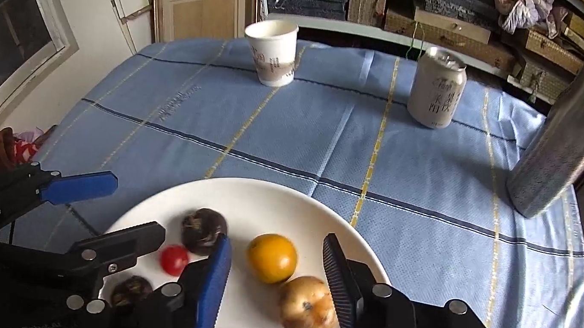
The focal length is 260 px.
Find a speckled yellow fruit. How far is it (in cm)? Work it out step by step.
Position in the image: (272, 257)
Opposite edges: (248, 263), (296, 252)
Span in pixels = √((296 - 248)² + (263 - 252)²) = 49 px
Physical span ≈ 3.4 cm
Distance = focal length · physical span / span in pixels = 260 · 3.4 / 49 = 18.0 cm
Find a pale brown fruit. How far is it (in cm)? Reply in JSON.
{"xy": [306, 304], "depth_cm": 15.6}
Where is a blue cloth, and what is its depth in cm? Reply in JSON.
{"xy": [441, 225], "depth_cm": 21.7}
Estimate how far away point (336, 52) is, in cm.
40.6
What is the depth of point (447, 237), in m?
0.21
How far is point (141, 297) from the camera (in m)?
0.17
